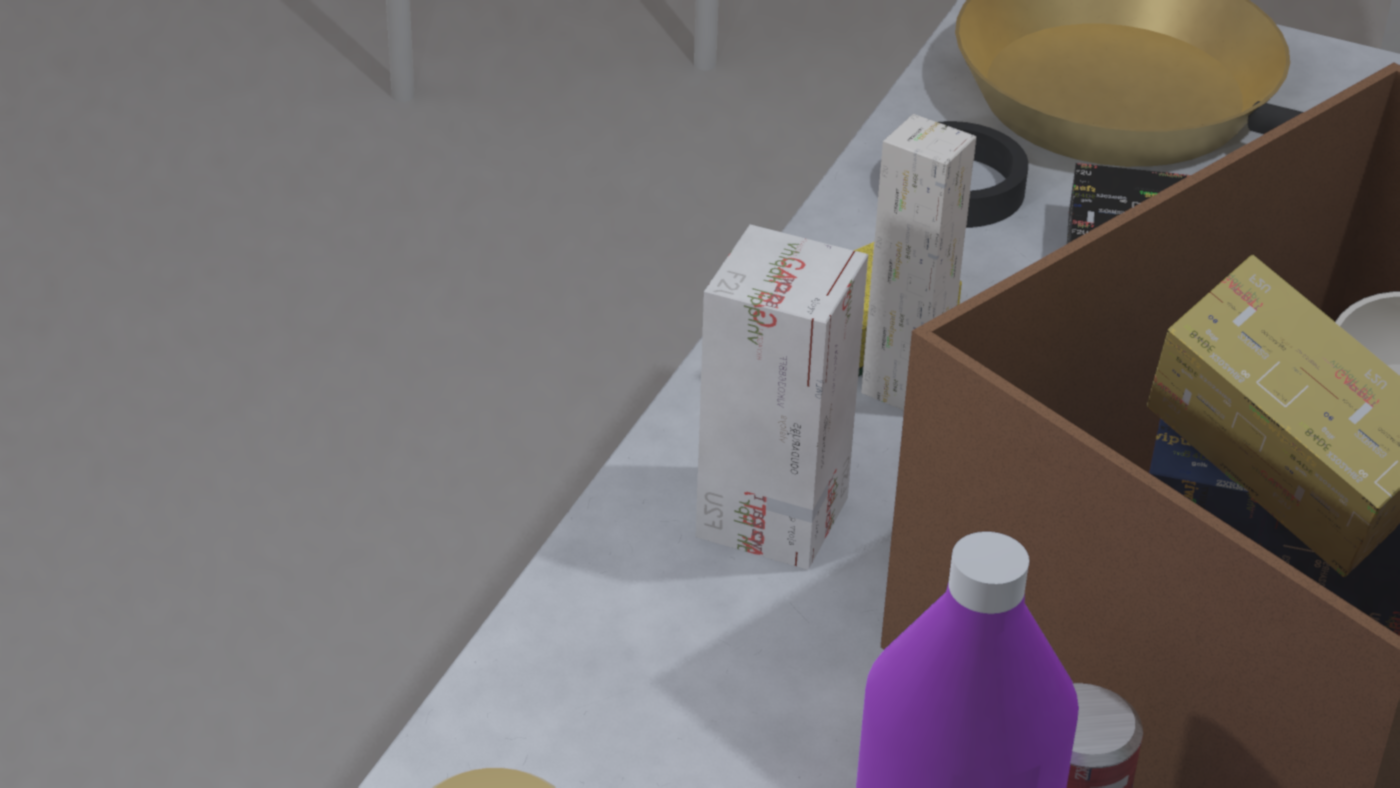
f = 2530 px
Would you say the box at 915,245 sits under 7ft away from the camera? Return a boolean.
true

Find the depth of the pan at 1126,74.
6.1ft

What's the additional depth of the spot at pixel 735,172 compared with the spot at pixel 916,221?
5.0ft

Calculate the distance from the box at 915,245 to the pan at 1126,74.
1.5ft

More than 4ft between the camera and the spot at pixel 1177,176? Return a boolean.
true

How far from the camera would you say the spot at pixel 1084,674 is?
4.1ft

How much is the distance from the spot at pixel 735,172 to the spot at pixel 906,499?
5.6ft

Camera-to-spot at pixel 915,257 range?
4.9ft

